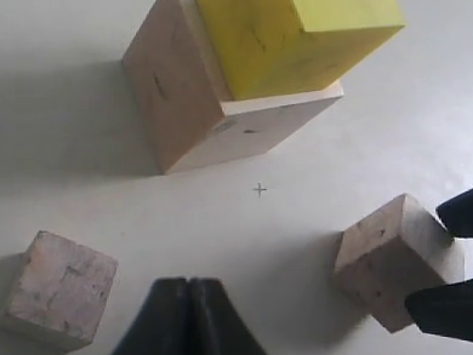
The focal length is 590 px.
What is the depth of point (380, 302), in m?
0.342
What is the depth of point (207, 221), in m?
0.347
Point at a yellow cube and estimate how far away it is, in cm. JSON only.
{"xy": [295, 3], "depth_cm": 24.0}
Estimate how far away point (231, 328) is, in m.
0.095
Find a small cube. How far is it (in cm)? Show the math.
Pixel: (56, 303)
Edges: (40, 341), (76, 243)
Size in pixels = √((76 − 40)² + (341 − 243)²) = 104 px
Actual size ≈ 4.7 cm
Distance from the camera = focal length × actual size / size in pixels = 590 × 4.7 / 104 = 26.7 cm
